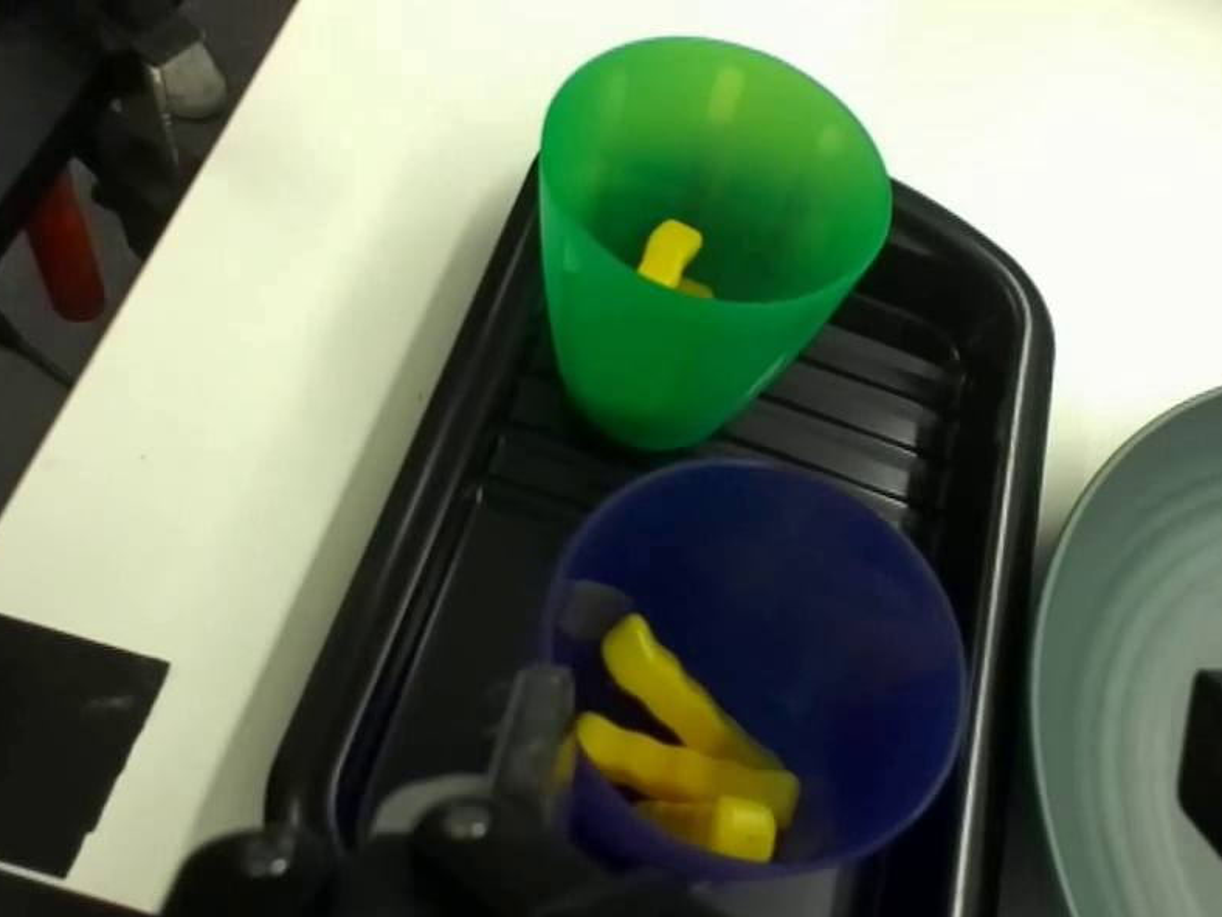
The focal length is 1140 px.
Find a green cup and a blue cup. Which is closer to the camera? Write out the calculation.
Green cup: at (701, 137), depth ≈ 27.8 cm
Blue cup: at (791, 599), depth ≈ 24.1 cm
Compare the depths: 24.1 < 27.8
Closer: blue cup
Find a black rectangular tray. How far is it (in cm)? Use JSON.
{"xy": [907, 405], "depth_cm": 32.9}
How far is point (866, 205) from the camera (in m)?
0.256
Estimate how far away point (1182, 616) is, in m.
0.313
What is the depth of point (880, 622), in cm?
22.4
